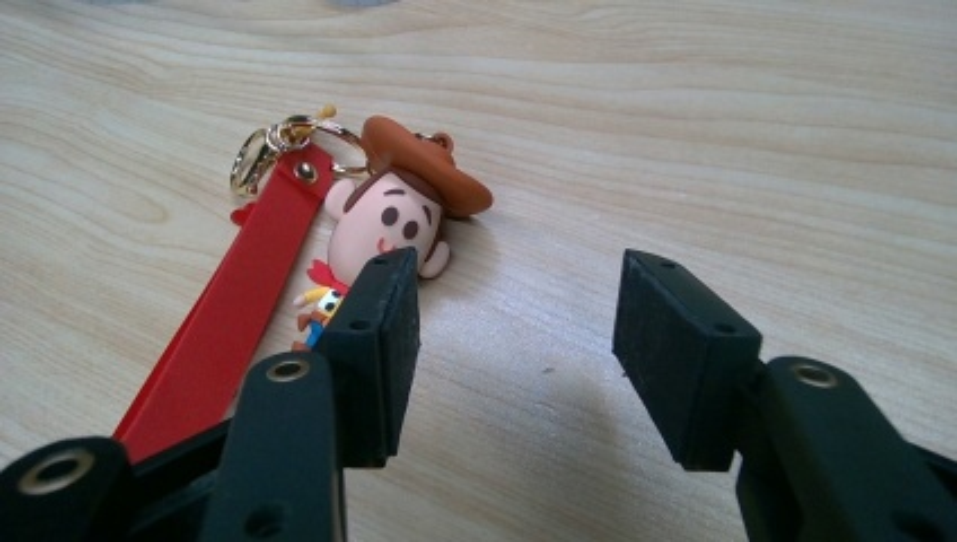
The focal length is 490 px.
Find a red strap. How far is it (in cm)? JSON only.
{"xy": [183, 398], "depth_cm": 11.5}
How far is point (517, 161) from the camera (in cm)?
16.4
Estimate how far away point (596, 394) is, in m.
0.121
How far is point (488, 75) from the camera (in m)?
0.190
